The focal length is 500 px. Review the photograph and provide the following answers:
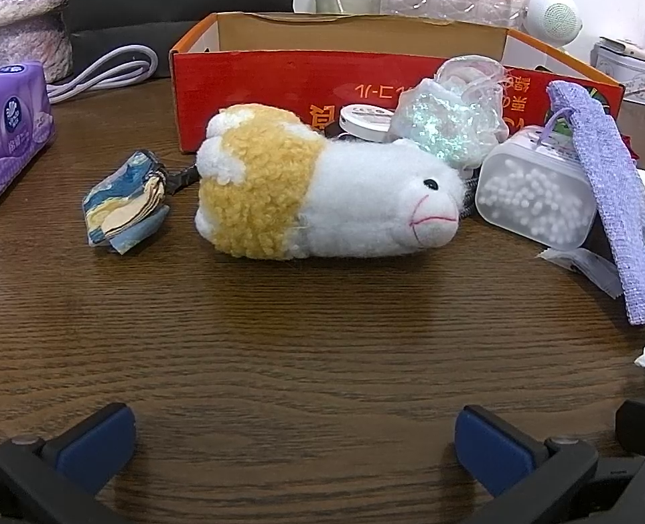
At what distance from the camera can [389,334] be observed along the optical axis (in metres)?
0.192

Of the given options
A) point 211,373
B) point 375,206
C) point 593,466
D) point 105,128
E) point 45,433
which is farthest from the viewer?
point 105,128

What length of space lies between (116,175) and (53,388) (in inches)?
5.04

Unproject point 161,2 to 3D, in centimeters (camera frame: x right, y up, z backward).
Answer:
(-17.2, 28.6, -47.3)

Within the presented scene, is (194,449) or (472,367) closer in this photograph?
(194,449)

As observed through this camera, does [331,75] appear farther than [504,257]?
Yes

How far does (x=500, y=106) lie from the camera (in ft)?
0.880

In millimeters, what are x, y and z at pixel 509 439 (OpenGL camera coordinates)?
(45, -41, -108)

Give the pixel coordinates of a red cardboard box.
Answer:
[274, 98]

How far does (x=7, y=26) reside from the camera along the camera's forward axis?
46.5 cm

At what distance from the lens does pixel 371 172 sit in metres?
0.203

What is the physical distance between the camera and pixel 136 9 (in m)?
0.473

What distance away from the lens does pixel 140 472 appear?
13.7 cm

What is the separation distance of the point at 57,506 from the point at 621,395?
191 mm

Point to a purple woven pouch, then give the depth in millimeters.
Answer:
(615, 195), 218 millimeters

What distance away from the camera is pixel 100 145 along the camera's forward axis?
0.345m

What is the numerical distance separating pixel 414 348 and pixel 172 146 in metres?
0.239

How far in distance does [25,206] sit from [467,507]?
0.285 m

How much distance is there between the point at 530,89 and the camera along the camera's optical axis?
1.030 ft

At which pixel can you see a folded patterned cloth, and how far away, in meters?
[126, 206], 0.228 meters
